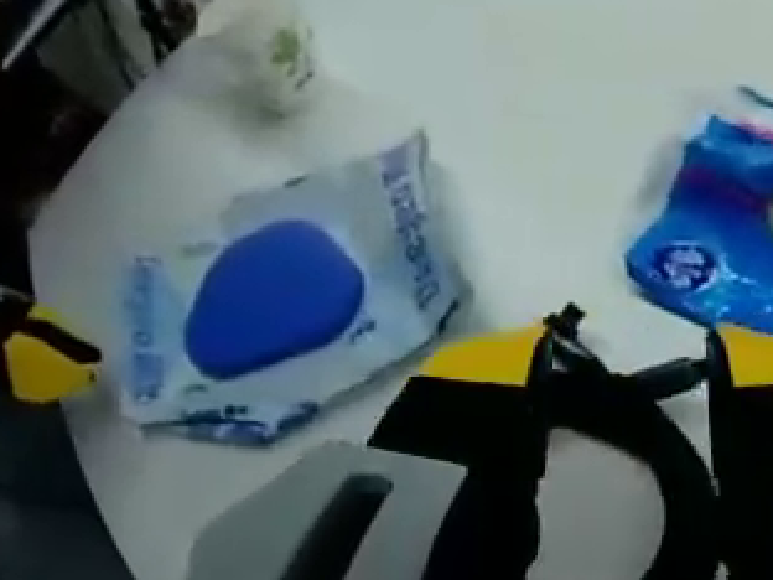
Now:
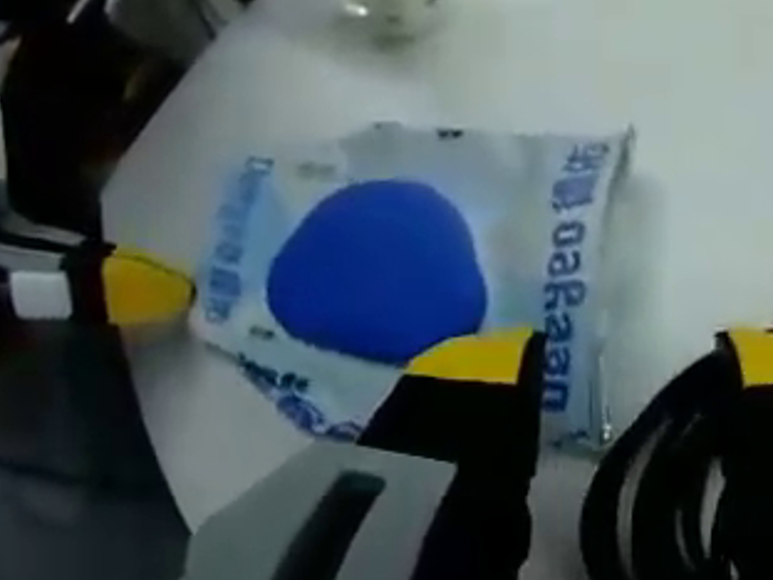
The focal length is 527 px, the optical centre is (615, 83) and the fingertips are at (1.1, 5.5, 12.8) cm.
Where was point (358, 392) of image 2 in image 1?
[277, 407]
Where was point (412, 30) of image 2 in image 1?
[285, 109]
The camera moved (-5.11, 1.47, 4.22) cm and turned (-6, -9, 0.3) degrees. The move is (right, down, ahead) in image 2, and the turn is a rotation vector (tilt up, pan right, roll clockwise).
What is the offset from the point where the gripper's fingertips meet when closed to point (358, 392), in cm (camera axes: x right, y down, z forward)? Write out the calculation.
Same point in image 1: (277, 407)
Lens distortion: too large to triangulate
Estimated depth ≈ 14.4 cm
Right of the camera ≈ -9.0 cm
Down from the camera ≈ 10.8 cm
Offset = (right, down, depth) - fingertips = (-9.0, 10.8, 14.4) - (1.1, 5.5, 12.8) = (-10.1, 5.3, 1.6) cm
Between the fingers? no
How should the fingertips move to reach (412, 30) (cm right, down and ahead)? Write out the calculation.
Same point in image 1: (285, 109)
Lens distortion: too large to triangulate
Estimated depth ≈ 28.2 cm
Right of the camera ≈ -11.5 cm
Down from the camera ≈ -3.0 cm
Offset = (right, down, depth) - fingertips = (-11.5, -3.0, 28.2) - (1.1, 5.5, 12.8) = (-12.6, -8.5, 15.4) cm
Between the fingers? no
